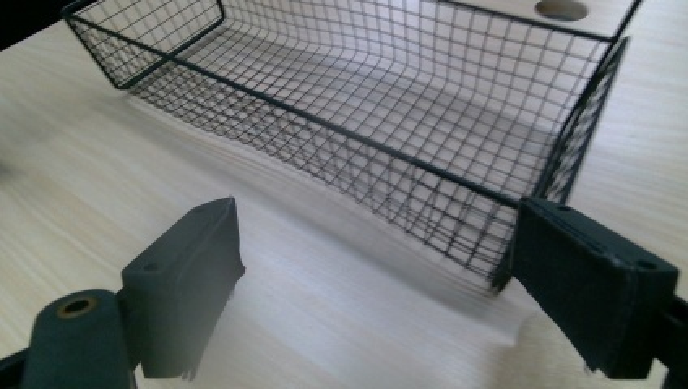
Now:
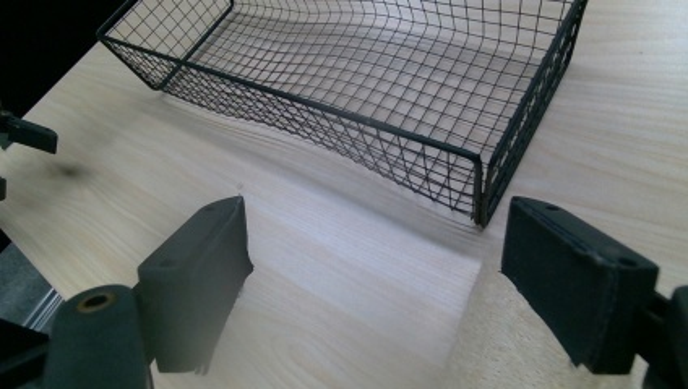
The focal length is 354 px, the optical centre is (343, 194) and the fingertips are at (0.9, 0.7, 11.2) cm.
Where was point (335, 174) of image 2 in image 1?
[330, 213]
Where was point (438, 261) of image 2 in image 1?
[450, 325]
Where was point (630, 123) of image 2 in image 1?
[633, 201]
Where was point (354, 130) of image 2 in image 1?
[363, 157]
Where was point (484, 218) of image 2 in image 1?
[501, 280]
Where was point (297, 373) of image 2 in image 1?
out of view
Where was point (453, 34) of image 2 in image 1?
[459, 89]
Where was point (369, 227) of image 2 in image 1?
[370, 277]
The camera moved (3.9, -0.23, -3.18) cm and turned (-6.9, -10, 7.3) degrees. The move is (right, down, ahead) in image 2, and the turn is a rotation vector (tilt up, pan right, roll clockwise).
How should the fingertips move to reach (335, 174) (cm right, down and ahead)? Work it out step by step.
In image 1: (330, 213)
Lens distortion: small
With the camera's turn undone = (330, 213) rotated by (6.9, 10, -7.3) degrees = (392, 168)
Parallax in x = 392 - 335 = 57 px
Pixels from centre = 392 - 343 = 49 px
Depth = (focal length * move right - pixels from centre * move ahead) / parallax = (354 * 3.9 - 49 * (-3.18)) / 57 = (1380.6 - (-155.82)) / 57 = 1536.42 / 57 = 27.0 cm
Right of the camera = (x - centre x) * depth / focal length = (335 - 343) * 27.0 / 354 = -0.6 cm
Down from the camera = (y - centre y) * depth / focal length = (174 - 194) * 27.0 / 354 = -1.5 cm
Offset = (right, down, depth) - fingertips = (-0.6, -1.5, 27.0) - (0.9, 0.7, 11.2) = (-1.5, -2.2, 15.8) cm
Between the fingers? no
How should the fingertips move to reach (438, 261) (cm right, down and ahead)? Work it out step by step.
In image 1: (450, 325)
Lens distortion: small
With the camera's turn undone = (450, 325) rotated by (6.9, 10, -7.3) degrees = (531, 267)
Parallax in x = 531 - 438 = 93 px
Pixels from centre = 531 - 343 = 188 px
Depth = (focal length * move right - pixels from centre * move ahead) / parallax = (354 * 3.9 - 188 * (-3.18)) / 93 = (1380.6 - (-597.84)) / 93 = 1978.44 / 93 = 21.3 cm
Right of the camera = (x - centre x) * depth / focal length = (438 - 343) * 21.3 / 354 = 5.7 cm
Down from the camera = (y - centre y) * depth / focal length = (261 - 194) * 21.3 / 354 = 4.0 cm
Offset = (right, down, depth) - fingertips = (5.7, 4.0, 21.3) - (0.9, 0.7, 11.2) = (4.8, 3.3, 10.1) cm
Between the fingers? no
